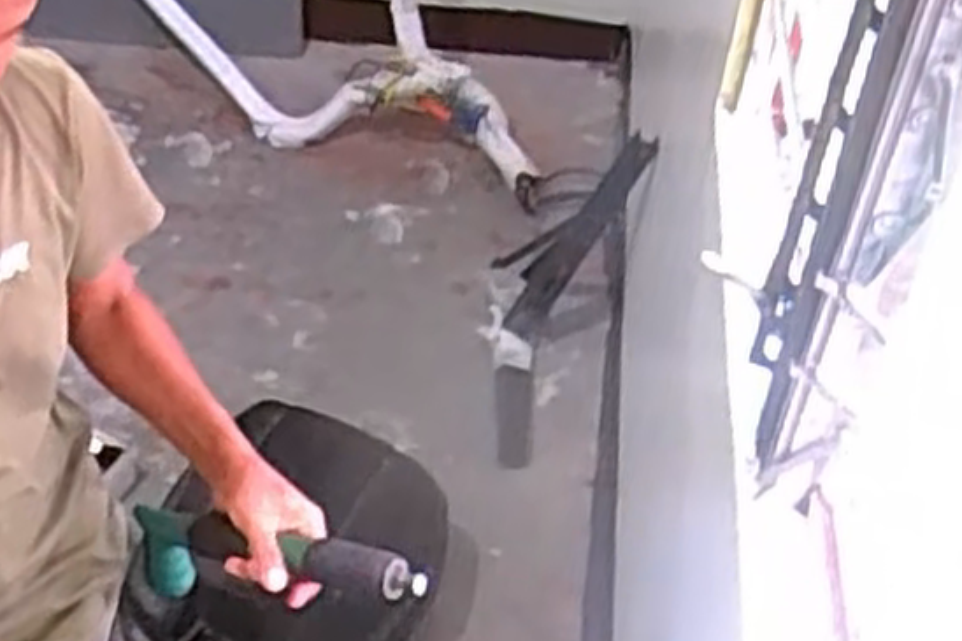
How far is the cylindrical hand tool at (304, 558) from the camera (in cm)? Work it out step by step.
Edge pixels: (144, 573), (429, 578)
True size parallel to the image plane ≈ 22.9 cm
Size in the image = √((429 − 144)² + (578 − 573)²) = 285 px
Focal length ≈ 1340 px
Distance from the camera = focal length × true size ÷ size in the image = 1340 × 22.9 ÷ 285 = 107.7 cm
